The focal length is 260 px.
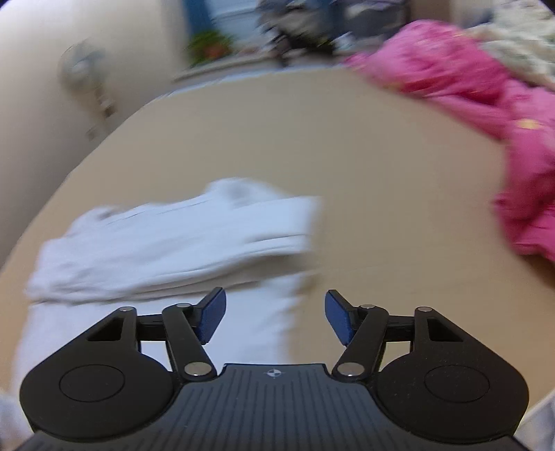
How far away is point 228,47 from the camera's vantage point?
1.769 m

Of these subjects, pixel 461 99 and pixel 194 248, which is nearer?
pixel 194 248

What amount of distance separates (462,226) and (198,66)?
2110 mm

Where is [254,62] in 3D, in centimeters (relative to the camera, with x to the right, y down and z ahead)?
(-15.4, -126.3, 162.7)

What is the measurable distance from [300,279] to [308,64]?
6.055ft

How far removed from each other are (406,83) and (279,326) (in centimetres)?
93.2

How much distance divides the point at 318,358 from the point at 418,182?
327mm

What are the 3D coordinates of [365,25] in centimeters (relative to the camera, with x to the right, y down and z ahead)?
(69.5, -159.1, 142.0)

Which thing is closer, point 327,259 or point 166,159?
point 327,259

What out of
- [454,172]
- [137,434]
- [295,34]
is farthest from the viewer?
[295,34]

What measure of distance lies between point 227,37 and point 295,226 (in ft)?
7.264

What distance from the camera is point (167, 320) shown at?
0.081 meters

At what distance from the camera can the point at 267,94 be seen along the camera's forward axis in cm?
86.1

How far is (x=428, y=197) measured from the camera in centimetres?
35.1

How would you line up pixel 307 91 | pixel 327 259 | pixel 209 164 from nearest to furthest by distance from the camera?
1. pixel 327 259
2. pixel 209 164
3. pixel 307 91

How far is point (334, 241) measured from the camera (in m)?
0.315

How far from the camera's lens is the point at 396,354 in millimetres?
182

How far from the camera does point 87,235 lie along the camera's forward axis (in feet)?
1.196

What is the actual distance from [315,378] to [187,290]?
25.0 cm

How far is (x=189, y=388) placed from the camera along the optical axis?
0.048 meters

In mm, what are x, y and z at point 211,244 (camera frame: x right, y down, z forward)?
(-77, 14, 308)

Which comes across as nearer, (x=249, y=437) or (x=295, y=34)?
(x=249, y=437)

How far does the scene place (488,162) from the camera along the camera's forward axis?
0.408 metres
